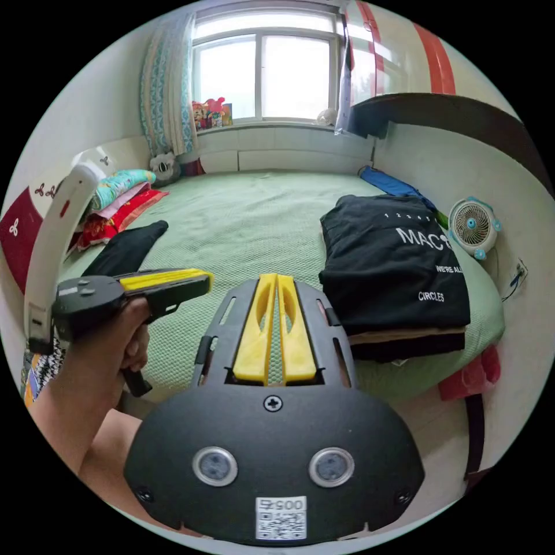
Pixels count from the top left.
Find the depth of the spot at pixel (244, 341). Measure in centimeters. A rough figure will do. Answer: Maybe 7 centimeters.
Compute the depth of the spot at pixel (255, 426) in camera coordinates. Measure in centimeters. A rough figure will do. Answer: I'd estimate 4 centimeters.
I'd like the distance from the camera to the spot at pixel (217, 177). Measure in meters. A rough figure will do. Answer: Approximately 1.11 meters.
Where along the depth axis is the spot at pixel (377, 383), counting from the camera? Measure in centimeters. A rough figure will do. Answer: It's 20 centimeters away.
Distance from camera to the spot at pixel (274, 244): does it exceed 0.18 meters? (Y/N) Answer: Y
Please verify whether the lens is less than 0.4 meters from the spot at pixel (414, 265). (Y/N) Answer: Y
